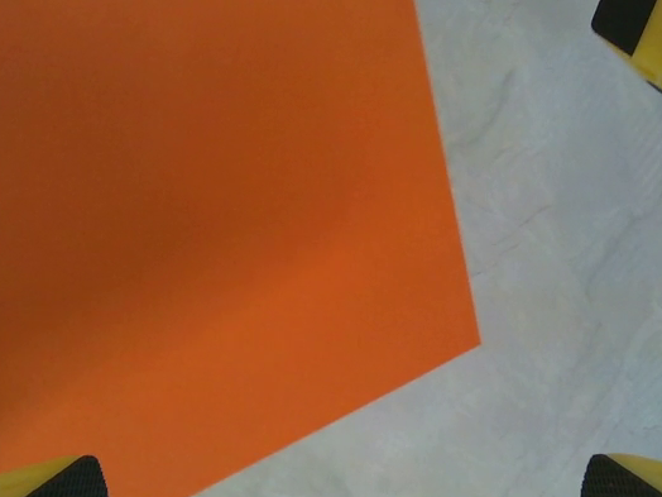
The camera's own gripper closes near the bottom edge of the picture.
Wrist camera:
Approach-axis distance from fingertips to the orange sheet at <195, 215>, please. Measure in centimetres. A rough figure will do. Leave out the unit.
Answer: 7
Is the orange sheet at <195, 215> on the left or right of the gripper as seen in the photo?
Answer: left
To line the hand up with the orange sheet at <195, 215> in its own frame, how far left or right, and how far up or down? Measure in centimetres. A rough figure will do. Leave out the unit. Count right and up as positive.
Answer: -4, 3
